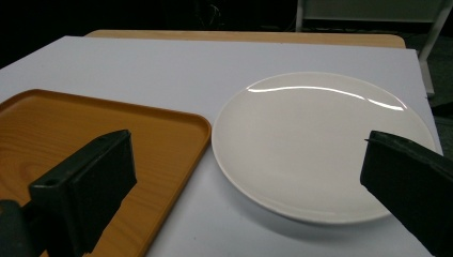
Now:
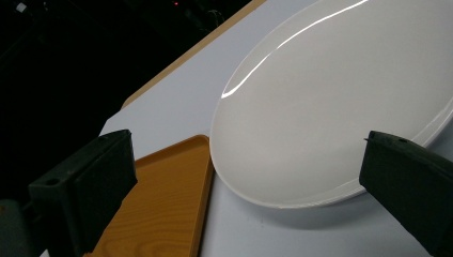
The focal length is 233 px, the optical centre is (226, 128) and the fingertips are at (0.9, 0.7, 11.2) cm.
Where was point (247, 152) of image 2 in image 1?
[246, 152]
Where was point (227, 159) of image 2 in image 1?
[226, 150]
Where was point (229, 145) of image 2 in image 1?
[231, 137]
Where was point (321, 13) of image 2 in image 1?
[338, 86]
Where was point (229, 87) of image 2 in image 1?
[255, 86]
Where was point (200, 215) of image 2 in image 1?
[181, 185]
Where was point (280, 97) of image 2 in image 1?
[290, 124]
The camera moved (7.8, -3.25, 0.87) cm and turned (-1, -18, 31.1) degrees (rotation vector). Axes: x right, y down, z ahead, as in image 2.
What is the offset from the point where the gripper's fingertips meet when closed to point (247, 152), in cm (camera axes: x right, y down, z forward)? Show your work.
Same point in image 1: (246, 152)
Lens distortion: small
Corrected for the turn = (246, 152) rotated by (1, 18, -31.1) degrees = (330, 114)
Shift in x = 330 − 247 = 83 px
Pixels from centre = 330 − 226 = 104 px
Depth = (focal length × move right − pixels from centre × move ahead) / shift = (233 × 7.8 − 104 × 0.87) / 83 = (1817.4 − 90.48) / 83 = 1726.92 / 83 = 20.8 cm
Right of the camera = (x − centre x) × depth / focal length = (247 − 226) × 20.8 / 233 = 1.9 cm
Down from the camera = (y − centre y) × depth / focal length = (152 − 128) × 20.8 / 233 = 2.1 cm
Offset = (right, down, depth) − fingertips = (1.9, 2.1, 20.8) − (0.9, 0.7, 11.2) = (1.0, 1.4, 9.6) cm
Between the fingers? no
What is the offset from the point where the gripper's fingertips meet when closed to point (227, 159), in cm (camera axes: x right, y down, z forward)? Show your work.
Same point in image 1: (226, 150)
Lens distortion: small
Corrected for the turn = (226, 150) rotated by (1, 18, -31.1) degrees = (309, 124)
Shift in x = 309 − 227 = 82 px
Pixels from centre = 309 − 226 = 83 px
Depth = (focal length × move right − pixels from centre × move ahead) / shift = (233 × 7.8 − 83 × 0.87) / 82 = (1817.4 − 72.21) / 82 = 1745.19 / 82 = 21.3 cm
Right of the camera = (x − centre x) × depth / focal length = (227 − 226) × 21.3 / 233 = 0.1 cm
Down from the camera = (y − centre y) × depth / focal length = (159 − 128) × 21.3 / 233 = 2.8 cm
Offset = (right, down, depth) − fingertips = (0.1, 2.8, 21.3) − (0.9, 0.7, 11.2) = (-0.8, 2.1, 10.1) cm
Between the fingers? no
